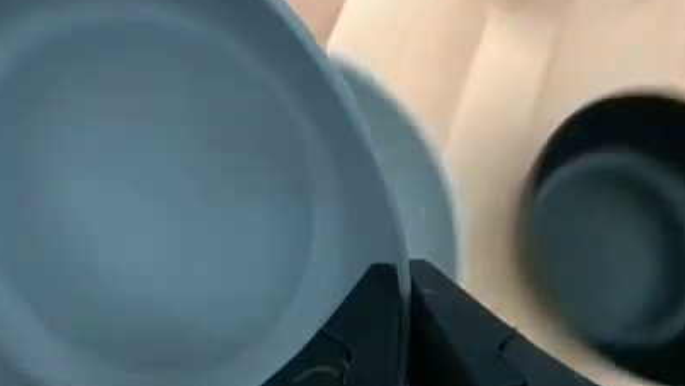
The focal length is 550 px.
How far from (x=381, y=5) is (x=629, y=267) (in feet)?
0.750

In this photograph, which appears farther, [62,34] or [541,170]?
[541,170]

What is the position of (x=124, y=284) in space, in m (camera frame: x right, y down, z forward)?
(-0.060, 0.025, 0.151)

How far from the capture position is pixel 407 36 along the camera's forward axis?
36.2cm

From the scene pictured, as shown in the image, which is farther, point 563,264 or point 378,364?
point 563,264

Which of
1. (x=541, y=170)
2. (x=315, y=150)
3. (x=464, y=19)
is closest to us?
(x=315, y=150)

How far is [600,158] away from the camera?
342 mm

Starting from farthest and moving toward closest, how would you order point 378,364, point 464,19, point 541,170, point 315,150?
point 464,19
point 541,170
point 315,150
point 378,364

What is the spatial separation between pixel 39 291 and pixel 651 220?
335 millimetres

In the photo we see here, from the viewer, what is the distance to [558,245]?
330 mm

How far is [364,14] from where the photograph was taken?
0.364 meters

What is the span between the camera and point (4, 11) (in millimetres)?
128

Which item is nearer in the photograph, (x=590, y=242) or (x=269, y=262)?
(x=269, y=262)

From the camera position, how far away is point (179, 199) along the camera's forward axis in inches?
5.66

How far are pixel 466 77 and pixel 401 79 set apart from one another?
4.3 centimetres

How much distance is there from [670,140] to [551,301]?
0.396 ft

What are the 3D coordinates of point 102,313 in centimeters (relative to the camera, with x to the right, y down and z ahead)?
(-6.6, 3.3, 15.2)

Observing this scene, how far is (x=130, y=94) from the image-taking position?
0.451ft

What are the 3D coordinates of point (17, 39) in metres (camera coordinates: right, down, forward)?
(-0.079, -0.037, 0.133)

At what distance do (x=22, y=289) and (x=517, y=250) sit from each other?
0.264 meters

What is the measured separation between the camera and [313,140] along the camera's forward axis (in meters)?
0.131

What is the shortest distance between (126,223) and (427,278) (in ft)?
0.294

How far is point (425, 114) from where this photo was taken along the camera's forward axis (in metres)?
0.349
